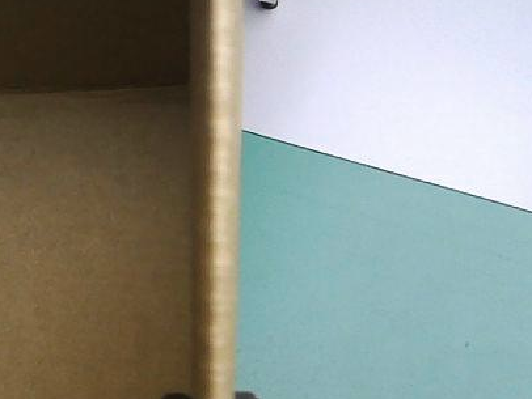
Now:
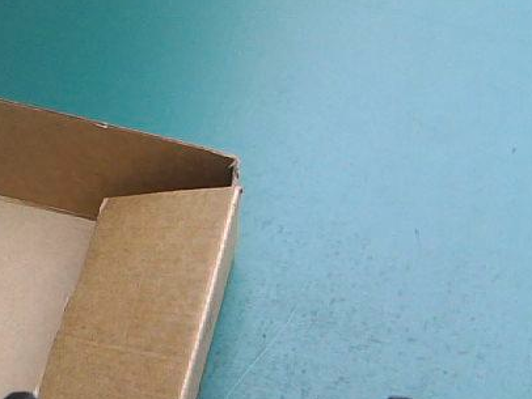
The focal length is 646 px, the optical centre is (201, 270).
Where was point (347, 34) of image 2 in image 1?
[318, 232]
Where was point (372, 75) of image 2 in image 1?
[339, 268]
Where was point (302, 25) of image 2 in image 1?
[278, 221]
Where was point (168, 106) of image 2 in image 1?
hidden
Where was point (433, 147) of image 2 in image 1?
[393, 337]
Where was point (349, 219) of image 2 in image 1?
out of view
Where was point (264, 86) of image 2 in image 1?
[243, 272]
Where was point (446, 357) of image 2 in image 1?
out of view
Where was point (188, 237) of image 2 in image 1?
out of view
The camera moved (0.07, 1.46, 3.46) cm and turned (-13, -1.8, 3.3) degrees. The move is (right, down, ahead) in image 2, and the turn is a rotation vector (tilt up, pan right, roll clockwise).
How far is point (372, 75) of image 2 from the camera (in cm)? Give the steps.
Match in image 1: (339, 268)
Lens distortion: small
Without the rotation = (339, 268) rotated by (13, 1.8, -3.3) degrees = (360, 109)
Shift in y = 109 − 75 = 34 px
Pixels from centre = 109 − 270 = -161 px
Depth = (focal length × move down − pixels from centre × move ahead) ÷ shift = (646 × 1.46 − (-161) × 3.46) ÷ 34 = (943.16 − (-557.06)) ÷ 34 = 1500.22 ÷ 34 = 44.1 cm
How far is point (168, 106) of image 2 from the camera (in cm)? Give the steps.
Match in image 1: hidden, so can't triangulate
Depth ≈ 44.5 cm
